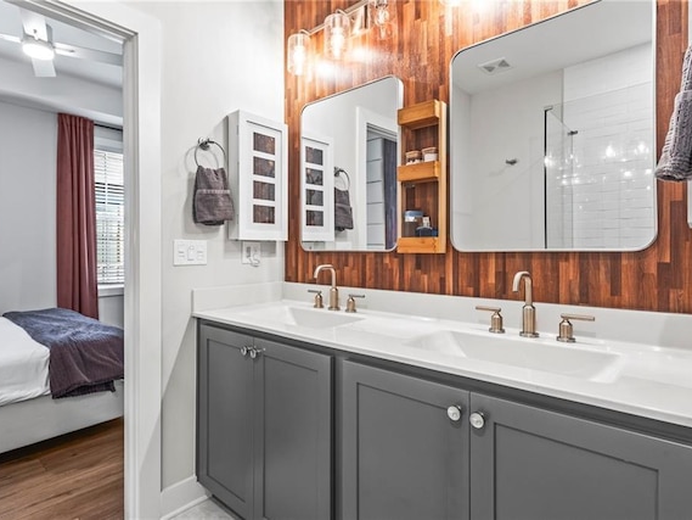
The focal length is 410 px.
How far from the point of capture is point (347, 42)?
2044 millimetres

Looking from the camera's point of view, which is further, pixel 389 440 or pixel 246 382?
pixel 246 382

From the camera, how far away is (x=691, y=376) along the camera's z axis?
3.20 feet

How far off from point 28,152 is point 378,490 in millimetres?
4455

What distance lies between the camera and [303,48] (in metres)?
2.13

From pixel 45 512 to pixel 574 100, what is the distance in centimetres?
283

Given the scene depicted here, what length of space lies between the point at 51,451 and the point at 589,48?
3397 mm

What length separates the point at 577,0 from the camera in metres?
1.41

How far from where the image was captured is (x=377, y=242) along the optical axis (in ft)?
6.38

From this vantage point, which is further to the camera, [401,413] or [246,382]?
[246,382]

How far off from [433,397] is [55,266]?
168 inches

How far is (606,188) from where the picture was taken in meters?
1.35

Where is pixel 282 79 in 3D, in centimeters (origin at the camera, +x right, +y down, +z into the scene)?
(-37, -104, 233)

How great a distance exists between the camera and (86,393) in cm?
253

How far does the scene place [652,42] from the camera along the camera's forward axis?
50.1 inches

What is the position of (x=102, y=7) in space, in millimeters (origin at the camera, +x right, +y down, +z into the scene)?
(-950, -982, 1553)

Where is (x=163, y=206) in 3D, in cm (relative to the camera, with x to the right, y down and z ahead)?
(-81, -24, 178)

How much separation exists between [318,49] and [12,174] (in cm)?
339

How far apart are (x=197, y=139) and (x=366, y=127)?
2.67ft

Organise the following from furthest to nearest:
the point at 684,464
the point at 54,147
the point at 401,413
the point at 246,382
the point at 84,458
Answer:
the point at 54,147, the point at 84,458, the point at 246,382, the point at 401,413, the point at 684,464

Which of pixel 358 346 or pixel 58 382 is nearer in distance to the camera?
pixel 358 346

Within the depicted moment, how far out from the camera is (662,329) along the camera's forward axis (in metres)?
1.24

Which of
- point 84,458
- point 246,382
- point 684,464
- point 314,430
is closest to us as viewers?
point 684,464
